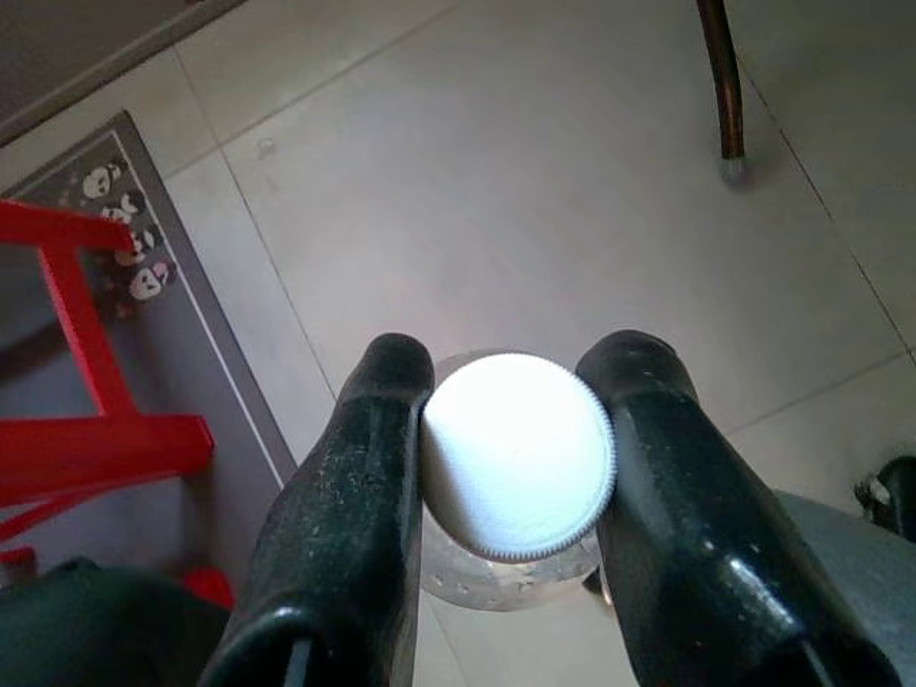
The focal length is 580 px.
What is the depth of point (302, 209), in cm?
70.3
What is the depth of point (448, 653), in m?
0.636
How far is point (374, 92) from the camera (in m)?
0.697
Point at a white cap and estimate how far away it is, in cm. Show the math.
Location: (517, 450)
Edges: (518, 354), (518, 561)
Size in pixels = 561 − 354 = 207 px
True size ≈ 2.7 cm
Distance from the camera = focal length × true size / size in pixels = 580 × 2.7 / 207 = 7.6 cm
